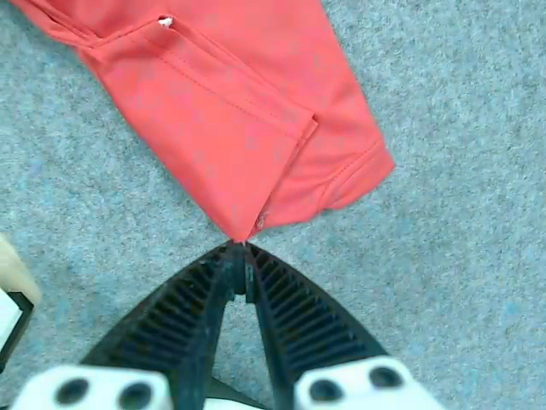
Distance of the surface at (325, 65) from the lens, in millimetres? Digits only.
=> 237
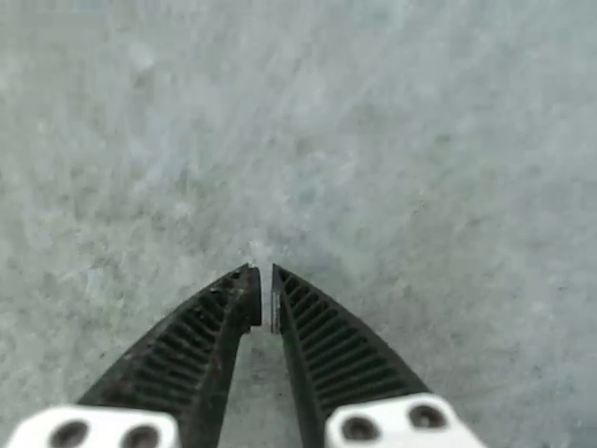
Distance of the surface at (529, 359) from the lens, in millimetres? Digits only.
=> 183
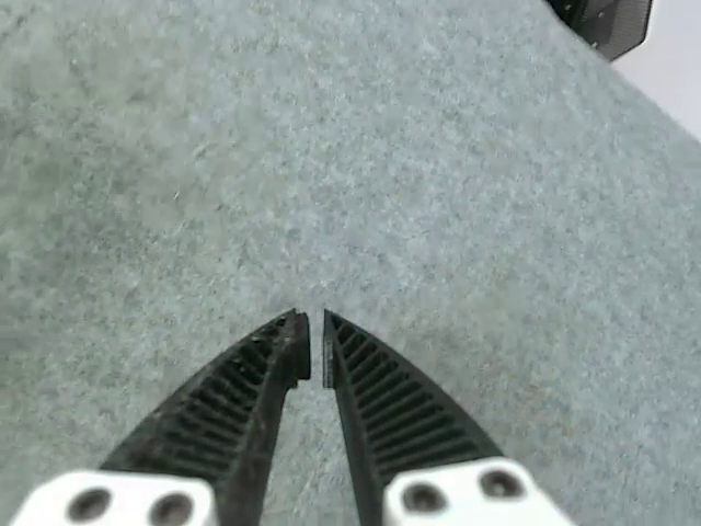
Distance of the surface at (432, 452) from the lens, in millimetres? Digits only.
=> 85
